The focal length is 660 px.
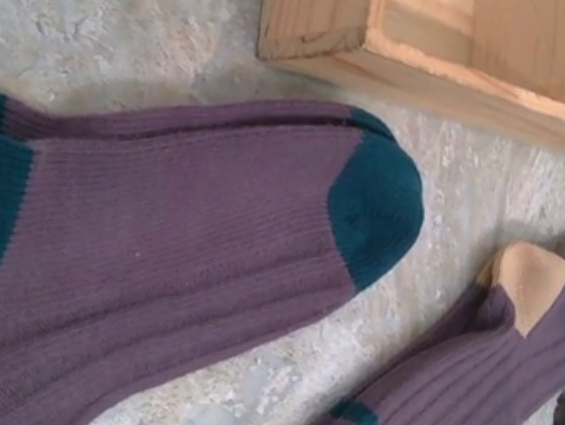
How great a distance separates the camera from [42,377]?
166 mm

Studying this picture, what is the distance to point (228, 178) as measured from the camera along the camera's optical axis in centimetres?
20.2

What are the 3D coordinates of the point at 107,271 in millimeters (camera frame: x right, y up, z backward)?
(-48, -16, -177)

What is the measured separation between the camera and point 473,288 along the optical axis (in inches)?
12.41

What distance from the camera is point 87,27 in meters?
0.179

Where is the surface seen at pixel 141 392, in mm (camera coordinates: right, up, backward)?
(-44, -56, -203)

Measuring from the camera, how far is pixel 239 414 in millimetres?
230

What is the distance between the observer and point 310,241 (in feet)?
0.740

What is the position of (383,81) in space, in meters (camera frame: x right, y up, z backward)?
(0.034, 0.044, -0.221)

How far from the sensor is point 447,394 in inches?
11.44

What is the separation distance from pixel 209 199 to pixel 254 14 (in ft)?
0.214

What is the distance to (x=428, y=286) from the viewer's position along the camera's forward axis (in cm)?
29.4

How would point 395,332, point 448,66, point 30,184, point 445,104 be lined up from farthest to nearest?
point 395,332 > point 445,104 > point 448,66 > point 30,184

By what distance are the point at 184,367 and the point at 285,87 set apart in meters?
0.099

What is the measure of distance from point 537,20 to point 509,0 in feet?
0.055

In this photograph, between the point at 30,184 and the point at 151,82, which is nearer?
the point at 30,184

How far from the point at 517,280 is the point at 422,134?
0.091 metres

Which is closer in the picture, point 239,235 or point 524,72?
point 239,235

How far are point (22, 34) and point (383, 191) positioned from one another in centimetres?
12.7

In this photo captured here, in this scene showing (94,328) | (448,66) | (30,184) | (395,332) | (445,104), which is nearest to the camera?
(30,184)

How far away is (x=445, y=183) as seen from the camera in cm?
29.4

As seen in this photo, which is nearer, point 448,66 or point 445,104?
point 448,66

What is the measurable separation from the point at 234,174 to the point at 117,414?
0.082 meters
